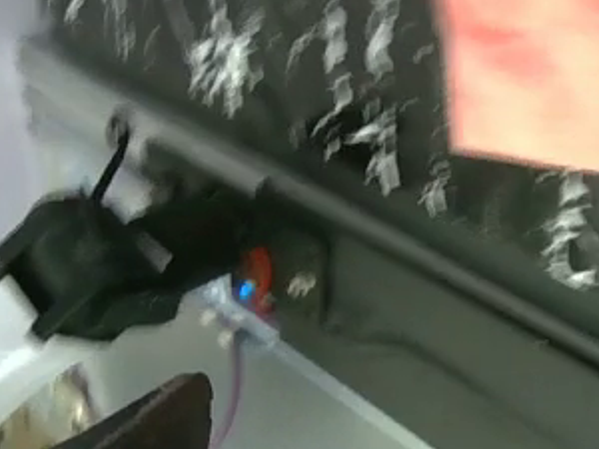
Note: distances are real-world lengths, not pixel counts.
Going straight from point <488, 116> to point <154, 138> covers 309mm.
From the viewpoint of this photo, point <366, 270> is 477mm away.
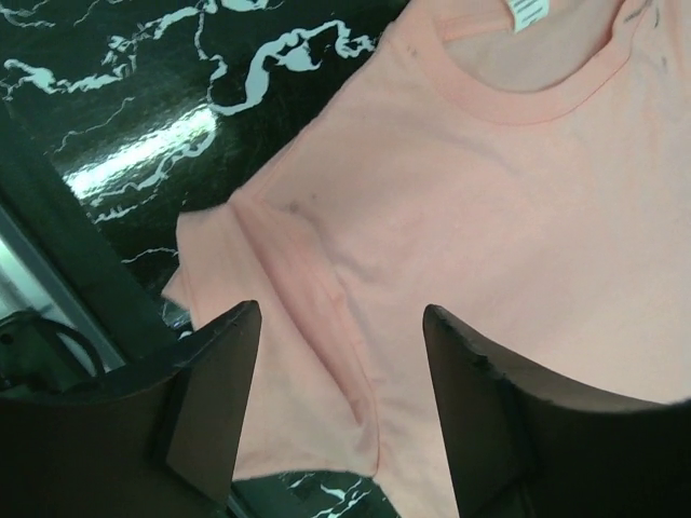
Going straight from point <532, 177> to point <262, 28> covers 198mm.
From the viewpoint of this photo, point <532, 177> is 290mm away.
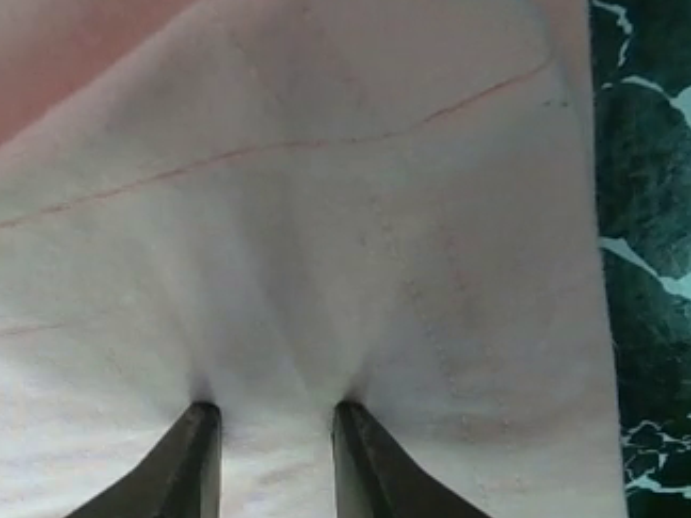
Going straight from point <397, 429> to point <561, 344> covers 31mm.
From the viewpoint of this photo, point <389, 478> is 106mm away.
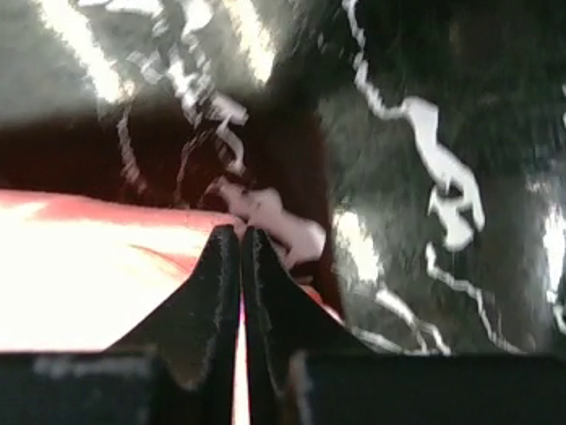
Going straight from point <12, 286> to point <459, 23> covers 157mm.
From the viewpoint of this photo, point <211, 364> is 76mm away.
